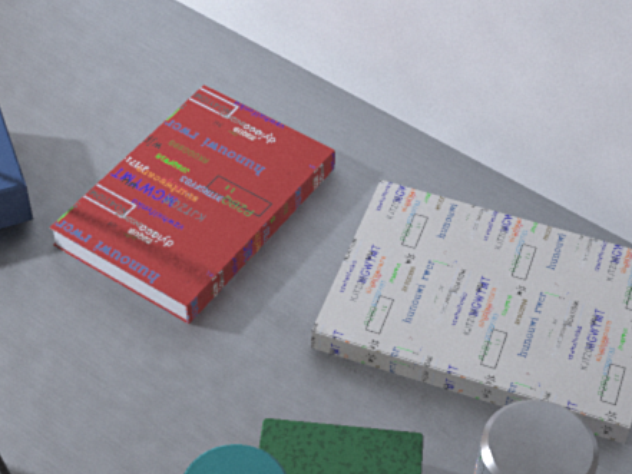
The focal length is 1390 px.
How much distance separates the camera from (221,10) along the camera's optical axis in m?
1.279

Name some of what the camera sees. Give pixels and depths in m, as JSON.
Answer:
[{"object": "book", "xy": [194, 202], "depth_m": 1.117}]

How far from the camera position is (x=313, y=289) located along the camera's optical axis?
108.9cm

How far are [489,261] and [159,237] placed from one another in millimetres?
260

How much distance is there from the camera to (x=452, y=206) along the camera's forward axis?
3.672ft

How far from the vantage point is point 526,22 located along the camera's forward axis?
1.047 meters

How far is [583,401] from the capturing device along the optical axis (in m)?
0.999

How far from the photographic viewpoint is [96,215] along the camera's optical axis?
3.629 feet

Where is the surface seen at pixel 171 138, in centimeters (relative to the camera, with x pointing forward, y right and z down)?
(116.4, -12.2, -8.3)

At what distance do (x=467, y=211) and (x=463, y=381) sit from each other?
0.534 ft

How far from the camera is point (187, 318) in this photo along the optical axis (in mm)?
1061

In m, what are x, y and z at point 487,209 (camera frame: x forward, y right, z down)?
(1.118, 0.139, -0.022)

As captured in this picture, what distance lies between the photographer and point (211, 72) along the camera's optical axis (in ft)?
4.099
